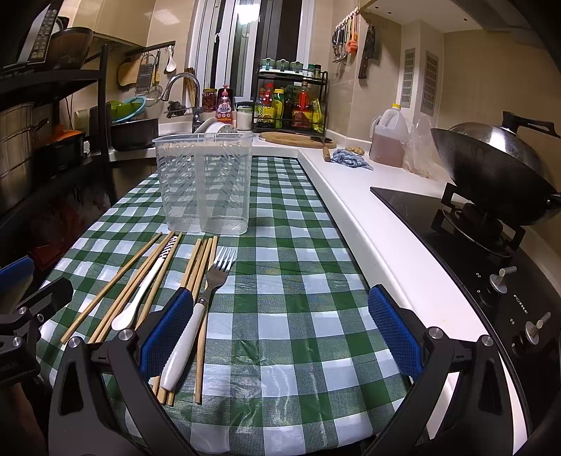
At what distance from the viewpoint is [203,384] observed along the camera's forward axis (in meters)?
0.140

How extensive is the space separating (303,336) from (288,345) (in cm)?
1.8

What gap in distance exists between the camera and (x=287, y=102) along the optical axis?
1058 mm

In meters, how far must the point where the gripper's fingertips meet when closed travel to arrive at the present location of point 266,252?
0.178

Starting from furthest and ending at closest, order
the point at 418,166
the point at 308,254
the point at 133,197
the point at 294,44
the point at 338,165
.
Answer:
the point at 294,44, the point at 418,166, the point at 338,165, the point at 133,197, the point at 308,254

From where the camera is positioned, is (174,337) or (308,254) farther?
(308,254)

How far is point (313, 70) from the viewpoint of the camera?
0.962 metres

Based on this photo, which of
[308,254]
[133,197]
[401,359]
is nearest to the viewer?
[401,359]

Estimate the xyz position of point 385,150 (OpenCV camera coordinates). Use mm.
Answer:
(392, -296, 697)

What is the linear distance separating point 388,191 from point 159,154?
0.431 metres

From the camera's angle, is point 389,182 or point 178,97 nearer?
point 389,182

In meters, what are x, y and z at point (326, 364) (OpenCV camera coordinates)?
(0.042, 0.124, 0.168)

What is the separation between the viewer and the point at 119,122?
2.821ft

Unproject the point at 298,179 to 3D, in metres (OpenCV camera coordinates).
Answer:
(0.051, -0.141, 0.596)

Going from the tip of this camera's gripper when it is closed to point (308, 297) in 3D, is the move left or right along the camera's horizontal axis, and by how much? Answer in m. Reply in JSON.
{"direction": "right", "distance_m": 0.031}

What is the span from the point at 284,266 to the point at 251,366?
0.143m

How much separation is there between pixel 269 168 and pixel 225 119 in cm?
67.9

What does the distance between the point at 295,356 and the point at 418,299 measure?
131 mm

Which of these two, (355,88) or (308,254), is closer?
(308,254)

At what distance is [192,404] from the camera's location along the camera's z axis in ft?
0.396

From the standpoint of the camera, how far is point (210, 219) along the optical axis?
1.064ft

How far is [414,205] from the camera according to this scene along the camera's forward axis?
1.213 feet

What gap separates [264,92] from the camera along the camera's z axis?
99.0 centimetres

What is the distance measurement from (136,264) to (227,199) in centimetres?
16.6

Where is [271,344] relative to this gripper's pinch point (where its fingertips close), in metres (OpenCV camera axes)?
(-0.010, 0.073, 0.056)

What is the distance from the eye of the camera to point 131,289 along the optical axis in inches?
8.16

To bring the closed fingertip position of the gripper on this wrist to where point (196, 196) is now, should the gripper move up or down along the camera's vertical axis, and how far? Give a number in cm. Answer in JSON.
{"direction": "up", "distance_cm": 8.6}
